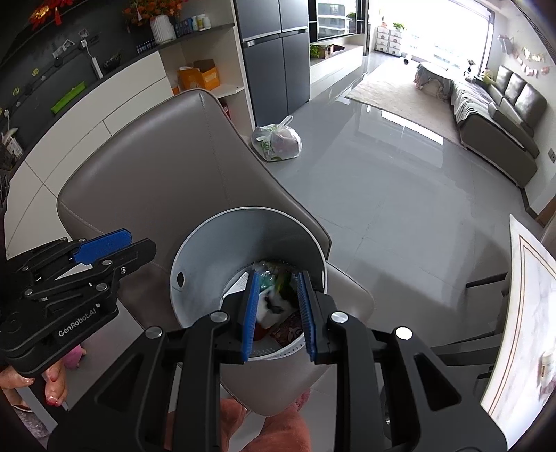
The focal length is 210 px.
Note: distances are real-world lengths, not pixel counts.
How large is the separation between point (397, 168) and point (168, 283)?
152.5cm

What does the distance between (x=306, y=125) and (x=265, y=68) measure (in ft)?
2.037

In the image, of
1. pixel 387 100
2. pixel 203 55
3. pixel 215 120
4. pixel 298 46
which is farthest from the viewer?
pixel 387 100

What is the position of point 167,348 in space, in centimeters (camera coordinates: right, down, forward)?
(-4.1, 4.6, 6.2)

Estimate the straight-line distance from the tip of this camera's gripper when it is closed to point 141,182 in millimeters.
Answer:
312

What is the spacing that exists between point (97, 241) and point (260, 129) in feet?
4.640

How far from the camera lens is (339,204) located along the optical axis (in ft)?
3.953

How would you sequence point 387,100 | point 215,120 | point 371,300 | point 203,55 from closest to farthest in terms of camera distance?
point 215,120 < point 371,300 < point 203,55 < point 387,100

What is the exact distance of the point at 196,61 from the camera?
1.080 metres

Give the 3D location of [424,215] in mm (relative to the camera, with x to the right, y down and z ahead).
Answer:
(905, -54, 1106)

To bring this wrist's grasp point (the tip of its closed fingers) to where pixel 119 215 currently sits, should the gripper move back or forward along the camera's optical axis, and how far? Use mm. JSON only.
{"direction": "forward", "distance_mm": 164}

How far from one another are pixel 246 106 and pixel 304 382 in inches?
58.96

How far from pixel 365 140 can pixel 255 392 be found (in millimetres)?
1716

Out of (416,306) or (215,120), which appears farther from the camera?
(416,306)

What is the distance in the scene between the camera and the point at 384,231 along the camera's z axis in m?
1.081

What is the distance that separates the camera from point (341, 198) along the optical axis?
1227mm

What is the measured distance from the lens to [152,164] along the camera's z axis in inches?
12.17

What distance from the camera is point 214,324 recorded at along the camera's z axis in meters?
0.073

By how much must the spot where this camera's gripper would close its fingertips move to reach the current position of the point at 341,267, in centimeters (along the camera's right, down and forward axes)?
(30.8, 17.3, 87.5)

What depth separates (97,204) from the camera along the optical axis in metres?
0.257

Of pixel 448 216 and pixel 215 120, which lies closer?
pixel 215 120

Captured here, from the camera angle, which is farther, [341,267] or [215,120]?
[341,267]

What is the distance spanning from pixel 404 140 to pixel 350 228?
3.540 ft

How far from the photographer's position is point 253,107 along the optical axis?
52.30 inches

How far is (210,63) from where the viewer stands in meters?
1.055

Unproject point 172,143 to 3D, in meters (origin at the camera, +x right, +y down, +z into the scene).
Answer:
(-0.183, -0.140, 0.319)

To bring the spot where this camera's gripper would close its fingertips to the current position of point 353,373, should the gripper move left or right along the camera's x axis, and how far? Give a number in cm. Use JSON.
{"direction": "right", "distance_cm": 2.1}
